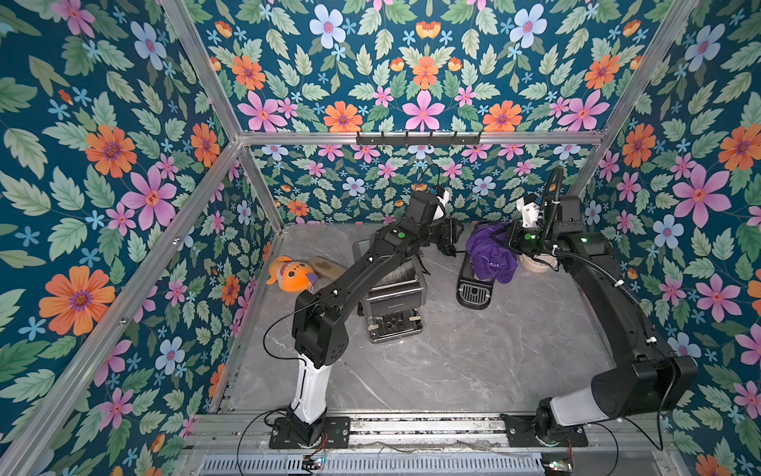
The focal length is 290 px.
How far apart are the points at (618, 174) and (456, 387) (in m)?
0.833
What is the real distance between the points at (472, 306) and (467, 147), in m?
0.542
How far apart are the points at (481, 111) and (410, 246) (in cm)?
55.9
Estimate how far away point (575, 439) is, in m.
0.735
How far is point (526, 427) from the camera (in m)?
0.747
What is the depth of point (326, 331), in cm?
48.8
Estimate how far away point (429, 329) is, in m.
0.939
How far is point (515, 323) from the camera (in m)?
0.951
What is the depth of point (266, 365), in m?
0.872
